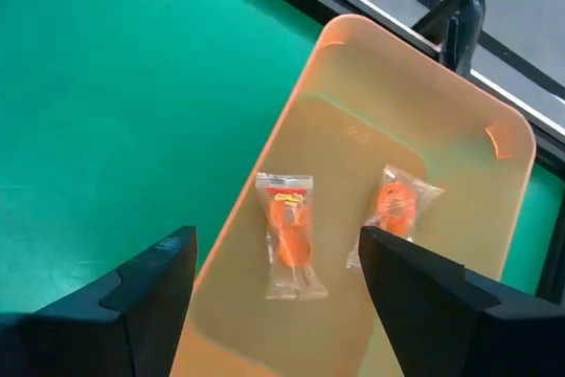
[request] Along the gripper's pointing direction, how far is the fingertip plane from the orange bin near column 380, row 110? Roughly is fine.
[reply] 0.13 m
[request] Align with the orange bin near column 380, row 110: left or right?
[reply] Right
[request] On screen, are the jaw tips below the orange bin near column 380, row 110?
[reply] Yes
